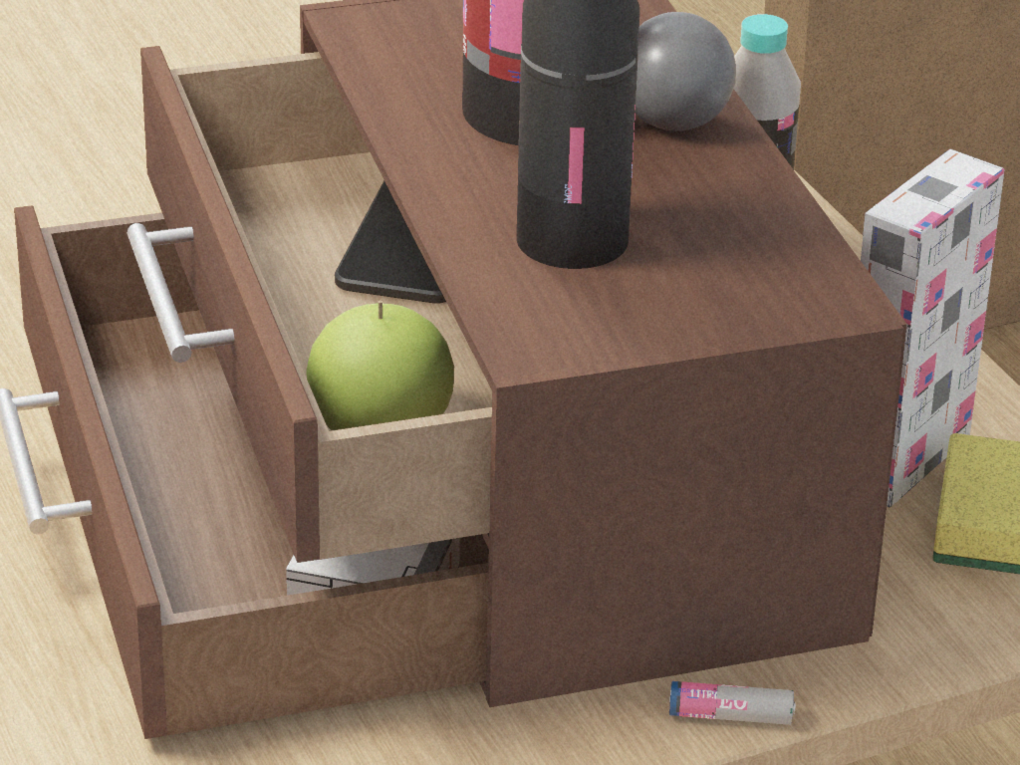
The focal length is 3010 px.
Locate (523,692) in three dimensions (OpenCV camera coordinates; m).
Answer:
(0.007, 0.165, 1.605)

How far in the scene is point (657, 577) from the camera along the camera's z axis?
158.7cm

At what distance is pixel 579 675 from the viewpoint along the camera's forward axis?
1.610 m

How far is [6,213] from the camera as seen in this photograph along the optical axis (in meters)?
2.017

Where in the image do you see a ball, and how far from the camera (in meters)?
(682, 72), 1.665 meters

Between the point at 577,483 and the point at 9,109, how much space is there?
756 mm

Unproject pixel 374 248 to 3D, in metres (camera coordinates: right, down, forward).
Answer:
(-0.080, -0.079, 1.765)

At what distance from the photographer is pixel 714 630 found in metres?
1.620

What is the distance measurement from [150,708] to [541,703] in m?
0.209

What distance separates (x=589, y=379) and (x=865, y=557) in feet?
0.708

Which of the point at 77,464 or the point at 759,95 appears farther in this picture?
the point at 759,95

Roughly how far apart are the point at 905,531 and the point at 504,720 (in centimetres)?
29.0

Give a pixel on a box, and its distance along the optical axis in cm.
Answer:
[936, 300], 170.6 cm

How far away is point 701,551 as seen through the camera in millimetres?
1586

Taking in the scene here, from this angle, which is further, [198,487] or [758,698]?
[198,487]

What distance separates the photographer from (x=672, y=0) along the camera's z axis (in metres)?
3.815

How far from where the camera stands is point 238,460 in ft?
5.802

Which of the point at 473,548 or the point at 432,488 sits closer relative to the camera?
the point at 432,488

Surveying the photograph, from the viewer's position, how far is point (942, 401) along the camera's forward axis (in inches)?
69.57
